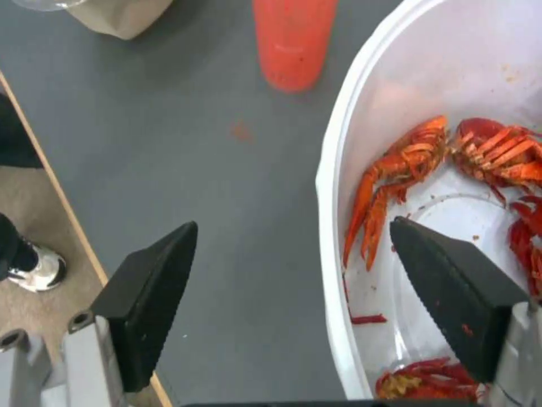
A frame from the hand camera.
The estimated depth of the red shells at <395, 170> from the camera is 185 millimeters.
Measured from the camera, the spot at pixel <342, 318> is 86 millimeters away.
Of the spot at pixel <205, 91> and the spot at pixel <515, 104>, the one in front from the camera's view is the spot at pixel <515, 104>.
